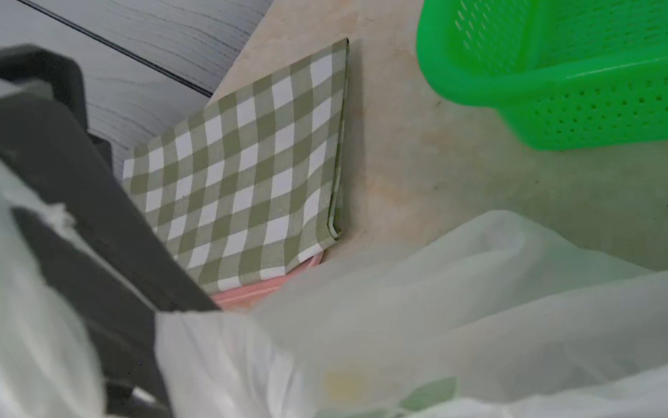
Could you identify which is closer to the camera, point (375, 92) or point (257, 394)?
point (257, 394)

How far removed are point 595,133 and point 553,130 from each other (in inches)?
0.88

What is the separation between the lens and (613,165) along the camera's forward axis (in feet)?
1.021

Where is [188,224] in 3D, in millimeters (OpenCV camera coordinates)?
(-149, 17, 505)

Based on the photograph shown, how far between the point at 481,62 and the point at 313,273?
0.578 ft

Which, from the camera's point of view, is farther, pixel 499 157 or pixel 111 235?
pixel 499 157

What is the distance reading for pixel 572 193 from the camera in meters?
0.316

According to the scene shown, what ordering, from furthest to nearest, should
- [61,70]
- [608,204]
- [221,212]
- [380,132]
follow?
[221,212] > [380,132] > [608,204] > [61,70]

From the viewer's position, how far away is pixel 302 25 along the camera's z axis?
1.882ft

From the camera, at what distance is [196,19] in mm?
642

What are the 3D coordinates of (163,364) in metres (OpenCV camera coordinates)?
(-0.028, 0.024, 0.078)

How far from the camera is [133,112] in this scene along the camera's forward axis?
62.2cm

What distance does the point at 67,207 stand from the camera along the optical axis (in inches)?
3.23

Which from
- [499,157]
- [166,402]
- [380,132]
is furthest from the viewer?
[380,132]

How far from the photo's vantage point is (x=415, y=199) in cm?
38.0

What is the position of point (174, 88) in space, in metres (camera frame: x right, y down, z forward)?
(-0.200, -0.134, 0.646)

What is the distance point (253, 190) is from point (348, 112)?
0.360 ft

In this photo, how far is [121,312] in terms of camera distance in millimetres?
78

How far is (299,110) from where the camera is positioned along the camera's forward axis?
484 millimetres

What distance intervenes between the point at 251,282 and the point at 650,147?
0.964 feet

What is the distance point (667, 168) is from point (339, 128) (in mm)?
238

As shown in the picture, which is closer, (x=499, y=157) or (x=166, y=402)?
(x=166, y=402)

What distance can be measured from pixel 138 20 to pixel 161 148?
141 millimetres
